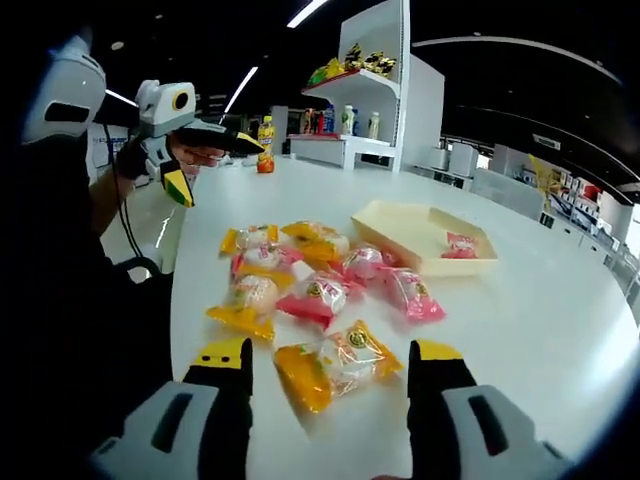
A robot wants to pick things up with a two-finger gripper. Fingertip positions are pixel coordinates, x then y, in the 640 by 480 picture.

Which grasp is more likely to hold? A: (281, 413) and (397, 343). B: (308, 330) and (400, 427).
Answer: A

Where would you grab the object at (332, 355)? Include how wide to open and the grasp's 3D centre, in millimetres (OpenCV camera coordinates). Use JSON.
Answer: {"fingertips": [[295, 417], [369, 320]], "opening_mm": 89, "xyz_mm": [6, 75, 113]}

